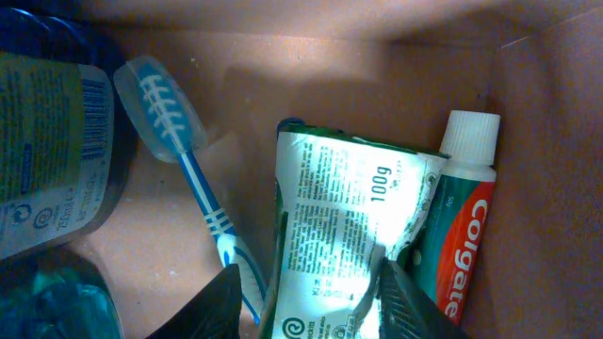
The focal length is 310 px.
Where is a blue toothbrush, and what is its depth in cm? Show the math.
Location: (162, 114)
Opposite edges: (129, 61), (261, 276)
Size in pixels = sqrt((261 - 129)^2 + (276 - 61)^2) = 252 px
Real size ≈ 9.0 cm
Distance = focal length * real size / size in pixels = 310 * 9.0 / 252 = 11.1 cm
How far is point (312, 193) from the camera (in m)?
0.088
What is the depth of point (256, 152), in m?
0.125
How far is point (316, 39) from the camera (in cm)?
11.8
